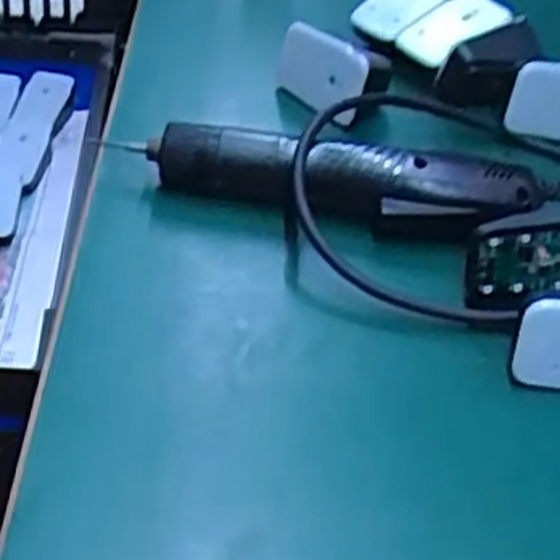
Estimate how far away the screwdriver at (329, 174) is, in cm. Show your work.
Edge pixels: (140, 151), (544, 200)
Actual span across the line of sight ≈ 21.3 cm
Span in the image = √((544 − 140)² + (200 − 151)²) = 407 px
Focal length ≈ 980 px
Distance = focal length × actual span / span in the image = 980 × 21.3 / 407 = 51.3 cm
